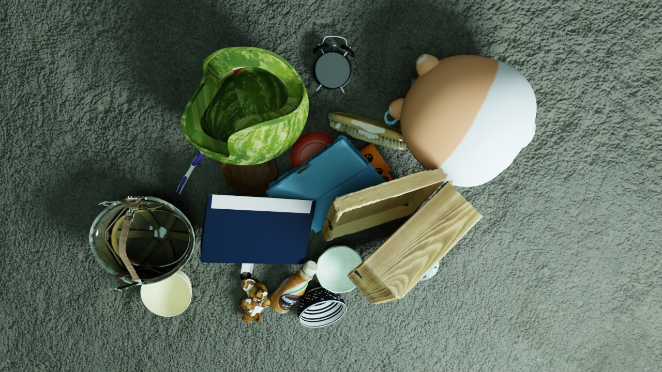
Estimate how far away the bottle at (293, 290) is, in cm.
114.2
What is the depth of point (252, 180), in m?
1.097
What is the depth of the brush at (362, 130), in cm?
107.8
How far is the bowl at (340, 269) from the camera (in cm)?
115.3
